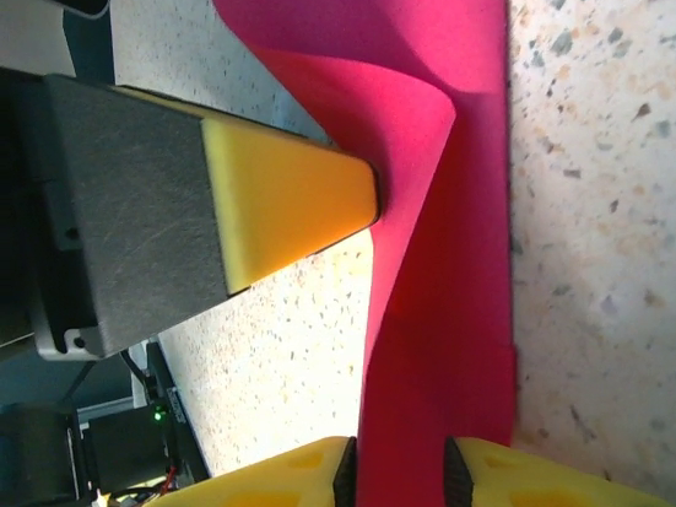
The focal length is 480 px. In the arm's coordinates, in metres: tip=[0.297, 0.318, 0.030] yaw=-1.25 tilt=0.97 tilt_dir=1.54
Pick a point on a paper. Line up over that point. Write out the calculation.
Paper: pixel (396, 64)
Spot straight below the gripper: (470, 431)
Error right in the image ≈ -0.022 m
Error up in the image ≈ 0.080 m
Image right, in the arm's axes = (cos(yaw), sin(yaw)) = (cos(-1.25), sin(-1.25)) = (0.315, -0.949)
Image up, in the arm's axes = (-sin(yaw), cos(yaw)) = (0.949, 0.315)
Move = error right × image right + error up × image up = -0.022 × (0.315, -0.949) + 0.080 × (0.949, 0.315) = (0.069, 0.046) m
Goal = tip + move = (0.297, 0.318) + (0.069, 0.046) = (0.366, 0.364) m
Length of the move = √(0.069² + 0.046²) = 0.083 m
Lined up already (within 0.02 m)? 0.083 ≥ 0.02, so no
